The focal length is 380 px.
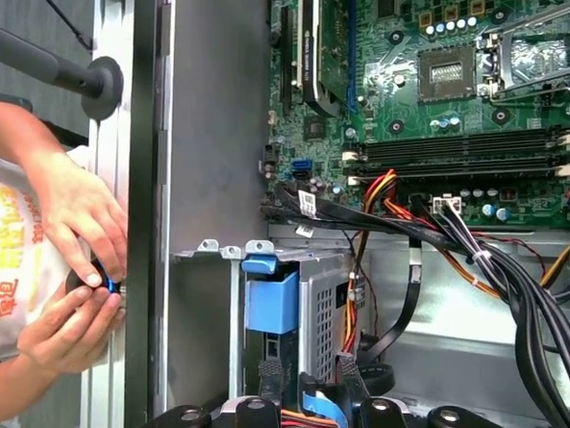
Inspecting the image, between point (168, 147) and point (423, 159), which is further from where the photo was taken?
point (423, 159)

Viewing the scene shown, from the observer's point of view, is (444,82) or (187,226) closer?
(187,226)

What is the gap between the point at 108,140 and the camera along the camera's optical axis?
49.4cm

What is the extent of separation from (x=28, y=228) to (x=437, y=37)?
0.633 m

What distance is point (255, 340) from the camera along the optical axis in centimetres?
20.7

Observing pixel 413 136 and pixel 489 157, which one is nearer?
pixel 489 157

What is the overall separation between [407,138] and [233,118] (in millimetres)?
141

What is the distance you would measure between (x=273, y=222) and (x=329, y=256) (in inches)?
4.78

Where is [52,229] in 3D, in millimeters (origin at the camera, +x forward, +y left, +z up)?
(425, 262, -17)

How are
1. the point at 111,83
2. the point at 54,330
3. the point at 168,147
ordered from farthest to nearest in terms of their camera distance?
the point at 111,83 > the point at 54,330 > the point at 168,147

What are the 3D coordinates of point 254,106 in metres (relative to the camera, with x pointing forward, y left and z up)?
(0.341, 0.027, 0.096)

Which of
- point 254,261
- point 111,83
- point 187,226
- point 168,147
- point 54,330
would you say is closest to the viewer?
point 254,261

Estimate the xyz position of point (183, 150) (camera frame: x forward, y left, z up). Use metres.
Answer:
(0.253, 0.068, 0.042)

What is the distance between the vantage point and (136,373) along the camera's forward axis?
0.217 meters

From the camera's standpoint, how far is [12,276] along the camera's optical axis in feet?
1.998

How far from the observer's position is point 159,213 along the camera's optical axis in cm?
22.0

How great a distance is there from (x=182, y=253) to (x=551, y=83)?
0.272m

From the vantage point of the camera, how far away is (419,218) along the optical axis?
0.822 feet

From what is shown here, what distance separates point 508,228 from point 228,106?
0.230 m

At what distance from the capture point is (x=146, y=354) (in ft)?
0.704

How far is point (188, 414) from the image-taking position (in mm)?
104

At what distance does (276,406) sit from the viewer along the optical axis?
0.114 meters

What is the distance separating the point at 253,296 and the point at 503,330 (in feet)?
0.672
